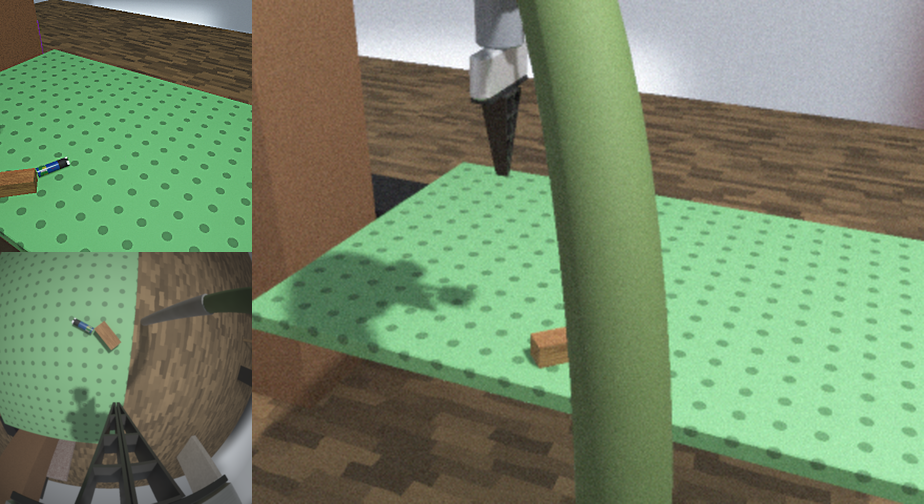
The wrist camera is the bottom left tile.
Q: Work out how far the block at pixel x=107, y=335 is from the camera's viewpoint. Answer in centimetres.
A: 31.2 cm
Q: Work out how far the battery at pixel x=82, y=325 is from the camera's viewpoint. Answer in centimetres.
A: 30.1 cm
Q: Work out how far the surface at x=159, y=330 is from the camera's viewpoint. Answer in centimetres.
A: 122.7 cm
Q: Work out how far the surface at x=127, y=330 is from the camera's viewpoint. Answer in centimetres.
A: 34.7 cm
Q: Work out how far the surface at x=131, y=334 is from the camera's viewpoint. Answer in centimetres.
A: 35.4 cm
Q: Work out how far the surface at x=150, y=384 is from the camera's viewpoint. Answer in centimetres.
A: 144.7 cm
